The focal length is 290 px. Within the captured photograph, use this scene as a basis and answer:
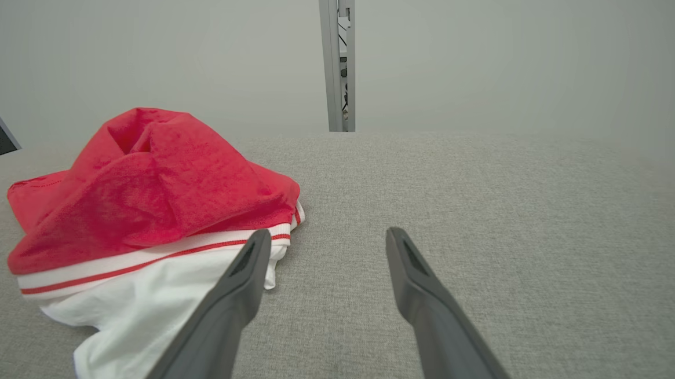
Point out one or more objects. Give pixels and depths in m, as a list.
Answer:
- garment (150,194): 0.175 m

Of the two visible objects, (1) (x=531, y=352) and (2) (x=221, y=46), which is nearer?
(1) (x=531, y=352)

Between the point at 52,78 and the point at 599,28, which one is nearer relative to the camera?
the point at 599,28

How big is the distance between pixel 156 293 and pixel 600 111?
2.805ft

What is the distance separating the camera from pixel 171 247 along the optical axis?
182mm

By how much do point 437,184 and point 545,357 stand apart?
0.17 m

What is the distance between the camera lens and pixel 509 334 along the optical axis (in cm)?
15.7

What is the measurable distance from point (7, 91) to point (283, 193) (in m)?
1.04

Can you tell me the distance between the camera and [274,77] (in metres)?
0.67

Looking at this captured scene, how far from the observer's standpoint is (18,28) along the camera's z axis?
0.63m

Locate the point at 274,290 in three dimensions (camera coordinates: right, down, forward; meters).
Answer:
(-0.042, 0.067, 0.181)

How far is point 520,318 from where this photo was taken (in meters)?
0.16

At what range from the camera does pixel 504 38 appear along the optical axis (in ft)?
1.93

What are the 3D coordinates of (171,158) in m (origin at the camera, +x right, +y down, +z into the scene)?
(-0.108, -0.020, 0.182)

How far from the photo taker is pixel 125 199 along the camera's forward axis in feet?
0.55

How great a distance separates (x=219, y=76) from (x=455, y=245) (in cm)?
65.9

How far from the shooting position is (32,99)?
0.73 meters

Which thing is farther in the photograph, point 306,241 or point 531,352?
point 306,241
